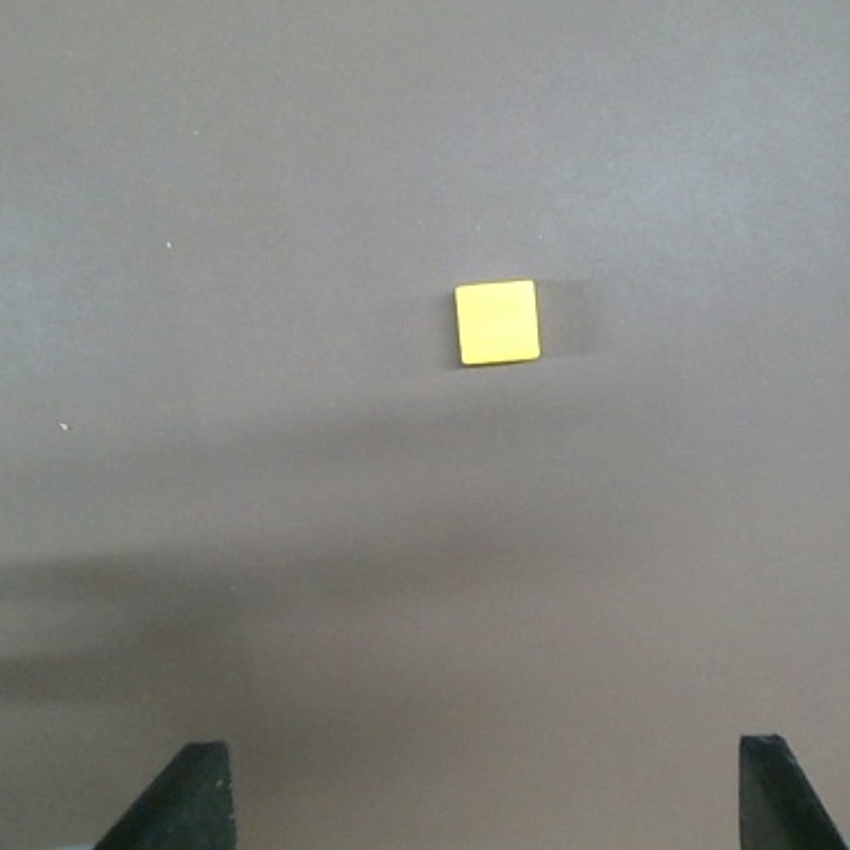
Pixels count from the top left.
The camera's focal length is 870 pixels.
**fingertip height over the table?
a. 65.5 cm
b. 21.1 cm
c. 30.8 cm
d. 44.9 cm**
d. 44.9 cm

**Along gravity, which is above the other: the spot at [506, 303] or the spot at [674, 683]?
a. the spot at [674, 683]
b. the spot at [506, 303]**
b. the spot at [506, 303]

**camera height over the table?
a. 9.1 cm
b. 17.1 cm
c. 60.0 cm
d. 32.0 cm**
c. 60.0 cm

